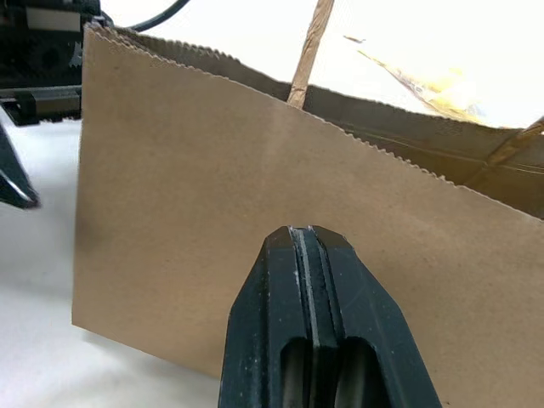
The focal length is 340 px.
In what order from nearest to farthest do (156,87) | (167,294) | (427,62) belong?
1. (156,87)
2. (167,294)
3. (427,62)

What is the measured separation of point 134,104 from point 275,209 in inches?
2.02

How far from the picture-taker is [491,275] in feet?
0.342

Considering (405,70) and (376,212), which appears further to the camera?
(405,70)

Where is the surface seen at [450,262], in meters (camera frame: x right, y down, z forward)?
(0.057, 0.018, 0.104)

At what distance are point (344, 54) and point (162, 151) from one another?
1.648 feet

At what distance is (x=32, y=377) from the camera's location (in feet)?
0.461

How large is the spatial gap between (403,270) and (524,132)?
0.324 feet

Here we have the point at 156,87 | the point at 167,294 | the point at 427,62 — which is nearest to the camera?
the point at 156,87

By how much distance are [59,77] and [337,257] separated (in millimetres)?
131

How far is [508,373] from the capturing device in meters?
0.119

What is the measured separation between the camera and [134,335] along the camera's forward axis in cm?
13.9

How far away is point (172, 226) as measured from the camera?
0.371 feet

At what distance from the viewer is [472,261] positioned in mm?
103

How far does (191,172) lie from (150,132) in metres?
0.017

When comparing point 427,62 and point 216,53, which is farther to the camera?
point 427,62

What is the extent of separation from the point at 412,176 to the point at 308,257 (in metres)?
0.043

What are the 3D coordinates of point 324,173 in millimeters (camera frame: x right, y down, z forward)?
(16, -9, 99)

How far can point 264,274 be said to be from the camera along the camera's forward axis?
7.0 centimetres

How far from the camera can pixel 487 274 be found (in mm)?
104

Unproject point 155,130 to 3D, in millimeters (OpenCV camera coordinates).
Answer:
(-33, -22, 98)

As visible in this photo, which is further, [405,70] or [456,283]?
[405,70]

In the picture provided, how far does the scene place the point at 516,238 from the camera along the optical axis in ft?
0.326
